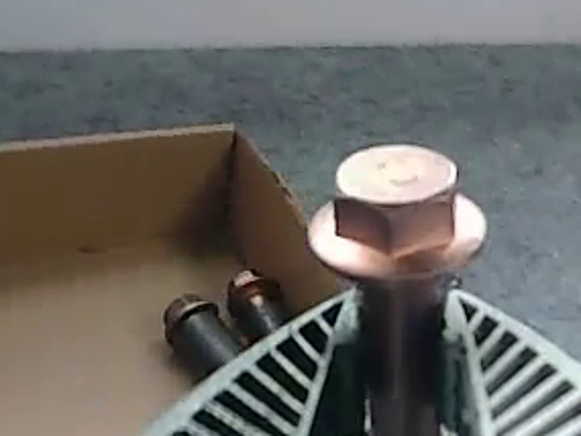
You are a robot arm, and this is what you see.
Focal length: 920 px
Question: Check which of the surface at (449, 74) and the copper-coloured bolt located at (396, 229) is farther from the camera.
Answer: the surface at (449, 74)

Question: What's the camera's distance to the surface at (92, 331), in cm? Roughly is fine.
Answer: 34 cm

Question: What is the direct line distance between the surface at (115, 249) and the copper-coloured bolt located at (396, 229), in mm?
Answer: 274 mm

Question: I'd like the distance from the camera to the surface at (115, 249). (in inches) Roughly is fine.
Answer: 15 in

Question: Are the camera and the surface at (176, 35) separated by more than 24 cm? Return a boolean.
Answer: true

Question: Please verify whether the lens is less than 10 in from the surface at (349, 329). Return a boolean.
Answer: true

